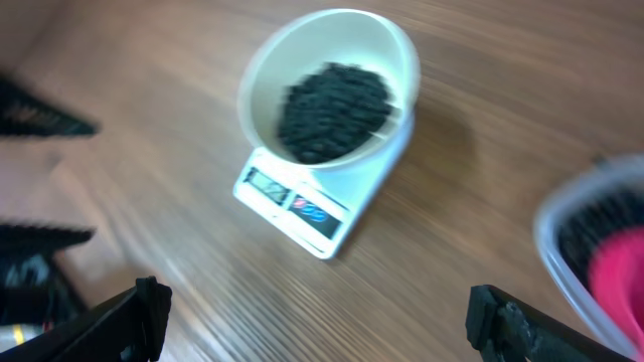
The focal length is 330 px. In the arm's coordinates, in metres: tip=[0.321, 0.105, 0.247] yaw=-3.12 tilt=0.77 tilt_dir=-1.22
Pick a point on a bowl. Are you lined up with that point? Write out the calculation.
Bowl: pixel (347, 36)
Spot straight below the gripper: (396, 285)
Offset right in the picture ≈ -0.028 m
Offset up in the picture ≈ 0.249 m
Picture right, in the arm's axes = (cos(yaw), sin(yaw)) = (cos(-3.12), sin(-3.12)) = (-1.000, -0.022)
Picture up, in the arm's axes = (-sin(yaw), cos(yaw)) = (0.022, -1.000)
Move = offset right × picture right + offset up × picture up = -0.028 × (-1.000, -0.022) + 0.249 × (0.022, -1.000) = (0.033, -0.248) m
Goal = tip + move = (0.321, 0.105) + (0.033, -0.248) = (0.354, -0.143) m
Distance to move = √(0.033² + (-0.248)²) = 0.250 m
Lined up (within 0.02 m)? 0.250 ≥ 0.02, so no
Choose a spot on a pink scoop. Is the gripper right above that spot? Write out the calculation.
Pink scoop: pixel (616, 270)
Spot straight below the gripper: (396, 285)
Offset right in the picture ≈ 0.153 m
Offset up in the picture ≈ 0.012 m
Picture right, in the arm's axes = (cos(yaw), sin(yaw)) = (cos(-3.12), sin(-3.12)) = (-1.000, -0.022)
Picture up, in the arm's axes = (-sin(yaw), cos(yaw)) = (0.022, -1.000)
Move = offset right × picture right + offset up × picture up = 0.153 × (-1.000, -0.022) + 0.012 × (0.022, -1.000) = (-0.153, -0.015) m
Goal = tip + move = (0.321, 0.105) + (-0.153, -0.015) = (0.168, 0.090) m
Distance to move = √((-0.153)² + (-0.015)²) = 0.154 m
Lined up (within 0.02 m)? 0.154 ≥ 0.02, so no
